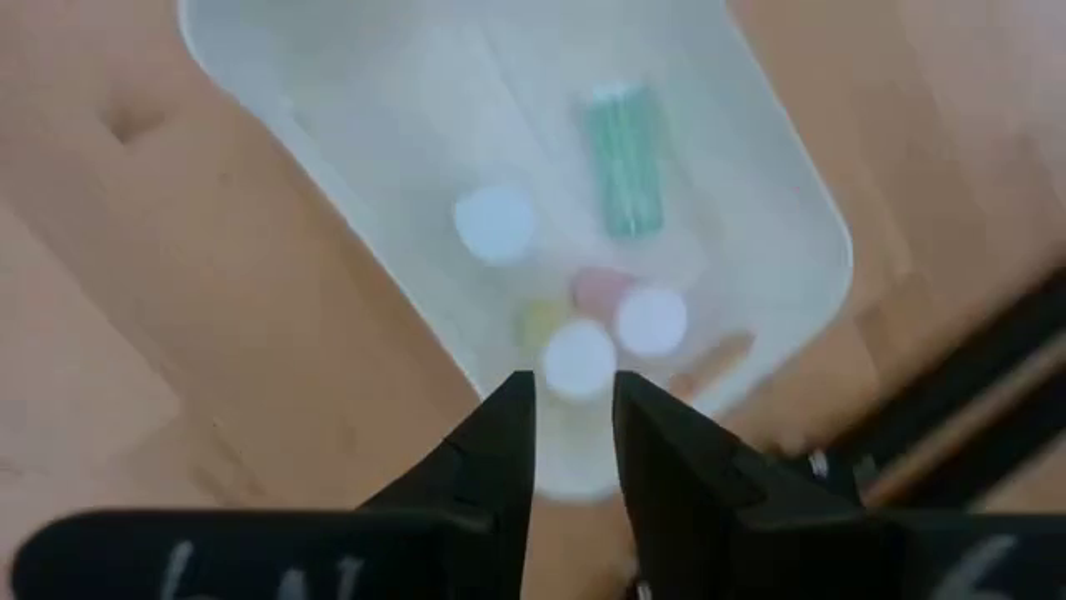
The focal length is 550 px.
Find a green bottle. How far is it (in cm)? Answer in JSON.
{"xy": [625, 159], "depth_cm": 24.4}
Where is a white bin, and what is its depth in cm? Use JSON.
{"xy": [783, 185], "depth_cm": 26.4}
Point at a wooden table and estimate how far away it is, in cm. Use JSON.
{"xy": [100, 317], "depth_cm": 21.3}
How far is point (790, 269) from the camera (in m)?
0.271
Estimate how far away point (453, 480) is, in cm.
6.3
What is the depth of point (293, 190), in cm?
22.0
